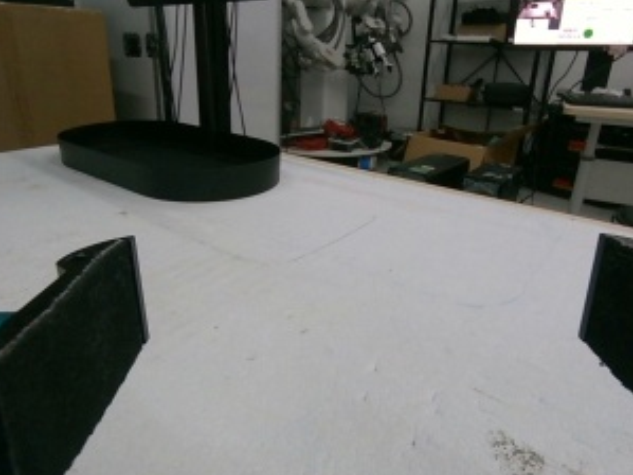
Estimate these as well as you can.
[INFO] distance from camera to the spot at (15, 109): 1.65 meters
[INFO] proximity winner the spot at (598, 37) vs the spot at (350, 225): the spot at (350, 225)
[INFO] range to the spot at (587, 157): 1.60 meters
